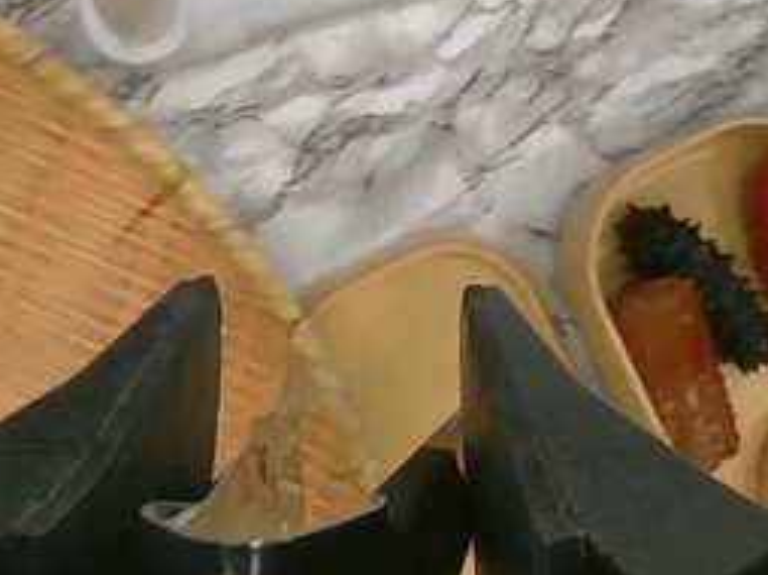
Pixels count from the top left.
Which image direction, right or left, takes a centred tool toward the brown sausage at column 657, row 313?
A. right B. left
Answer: A
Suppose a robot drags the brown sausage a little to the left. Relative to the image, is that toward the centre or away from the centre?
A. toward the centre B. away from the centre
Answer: A
